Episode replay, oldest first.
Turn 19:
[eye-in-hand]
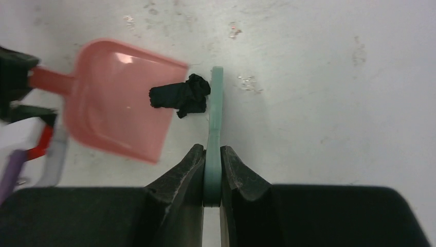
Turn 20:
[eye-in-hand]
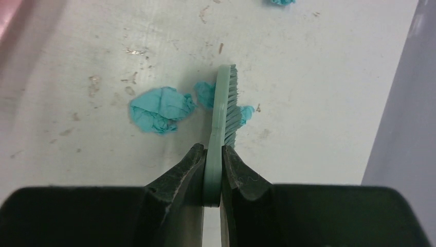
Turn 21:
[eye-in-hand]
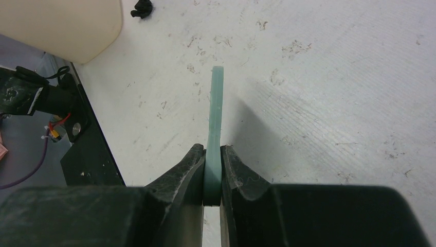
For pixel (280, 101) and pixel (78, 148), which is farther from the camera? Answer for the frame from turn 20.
pixel (280, 101)

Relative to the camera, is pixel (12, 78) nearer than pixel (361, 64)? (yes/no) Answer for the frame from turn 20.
yes

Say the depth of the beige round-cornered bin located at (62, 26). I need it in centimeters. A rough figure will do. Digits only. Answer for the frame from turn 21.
44

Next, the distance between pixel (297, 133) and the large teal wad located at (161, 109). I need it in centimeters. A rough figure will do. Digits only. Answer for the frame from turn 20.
20

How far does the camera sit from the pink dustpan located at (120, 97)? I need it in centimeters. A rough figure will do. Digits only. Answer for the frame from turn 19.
30

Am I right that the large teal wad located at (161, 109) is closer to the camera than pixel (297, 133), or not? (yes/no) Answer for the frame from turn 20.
yes

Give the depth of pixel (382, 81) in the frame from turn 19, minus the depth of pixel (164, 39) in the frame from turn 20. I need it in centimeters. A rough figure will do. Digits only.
5

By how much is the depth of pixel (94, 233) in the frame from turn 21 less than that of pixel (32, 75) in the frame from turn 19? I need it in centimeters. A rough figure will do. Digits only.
22

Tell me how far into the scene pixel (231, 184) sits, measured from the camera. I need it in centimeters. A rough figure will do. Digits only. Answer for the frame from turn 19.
8

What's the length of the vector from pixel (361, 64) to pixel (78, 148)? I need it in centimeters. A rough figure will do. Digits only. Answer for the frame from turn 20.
42

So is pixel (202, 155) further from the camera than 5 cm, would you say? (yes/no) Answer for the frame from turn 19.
yes

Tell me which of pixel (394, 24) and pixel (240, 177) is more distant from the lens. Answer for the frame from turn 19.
pixel (394, 24)

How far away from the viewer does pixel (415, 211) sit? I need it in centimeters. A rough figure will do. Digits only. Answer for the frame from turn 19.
32

